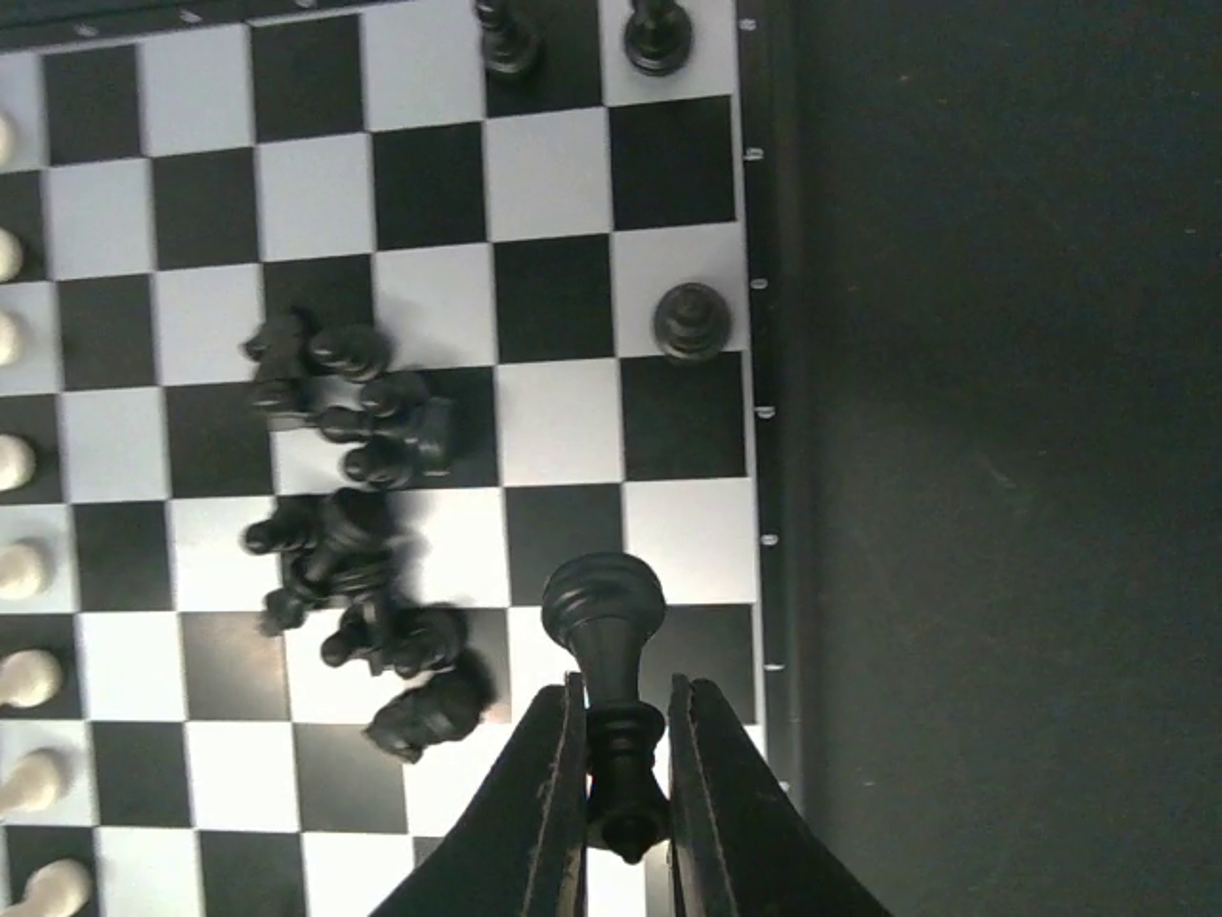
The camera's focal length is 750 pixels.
Operator: the black pawn at (694, 314) how wide
(Unit: centimeters) Just the number.
Robot: 1.8
Operator: Can you measure the black chessman at (669, 58) to the black pawn at (694, 314)? (Unit: centimeters) Just the number.
Robot: 6.3
Operator: Estimate the camera's range to the black chessman at (669, 58). (Unit: centimeters) Just the number.
Robot: 18.0
Operator: Camera-to-board at (210, 176) range? (Unit: centimeters) Just the number.
Robot: 20.1
